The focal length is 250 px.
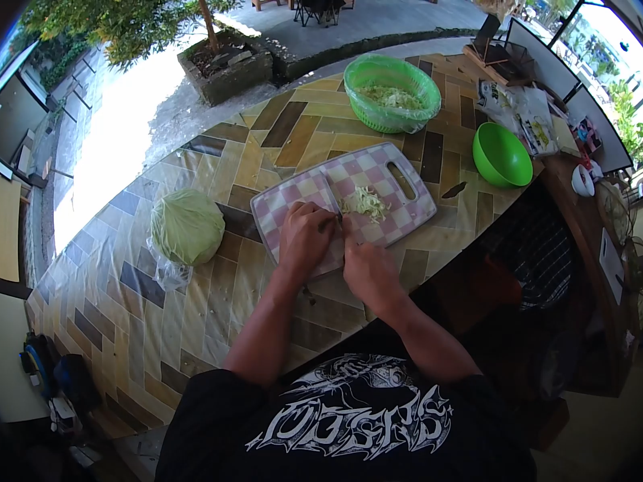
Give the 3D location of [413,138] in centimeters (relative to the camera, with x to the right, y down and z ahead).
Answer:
(23.2, -26.0, 55.8)

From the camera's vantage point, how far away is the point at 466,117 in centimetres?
59.2

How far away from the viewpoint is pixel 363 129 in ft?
1.839

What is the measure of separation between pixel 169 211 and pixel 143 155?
2032mm

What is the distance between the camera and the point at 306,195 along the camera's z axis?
19.84 inches

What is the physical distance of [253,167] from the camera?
528mm

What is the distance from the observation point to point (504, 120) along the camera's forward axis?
564mm

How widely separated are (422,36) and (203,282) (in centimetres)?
373.6

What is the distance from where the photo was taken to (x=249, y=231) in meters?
0.488

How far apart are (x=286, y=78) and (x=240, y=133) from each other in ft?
6.587

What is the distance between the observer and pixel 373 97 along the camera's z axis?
52.9 centimetres

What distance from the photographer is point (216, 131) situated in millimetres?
560

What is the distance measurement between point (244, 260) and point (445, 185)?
0.479 metres

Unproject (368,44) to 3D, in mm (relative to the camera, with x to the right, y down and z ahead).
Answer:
(505, -2200, 2087)

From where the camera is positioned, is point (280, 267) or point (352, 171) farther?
point (352, 171)

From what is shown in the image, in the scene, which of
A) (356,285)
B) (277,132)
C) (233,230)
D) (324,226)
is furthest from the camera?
(277,132)

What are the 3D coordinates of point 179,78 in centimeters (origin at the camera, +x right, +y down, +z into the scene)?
(-158.1, -175.1, 193.4)

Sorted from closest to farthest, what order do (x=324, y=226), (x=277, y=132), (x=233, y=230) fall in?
1. (x=324, y=226)
2. (x=233, y=230)
3. (x=277, y=132)

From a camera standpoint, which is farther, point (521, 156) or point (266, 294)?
point (521, 156)

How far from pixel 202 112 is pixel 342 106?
6.218ft

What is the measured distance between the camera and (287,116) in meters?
0.571

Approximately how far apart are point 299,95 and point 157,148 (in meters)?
1.887
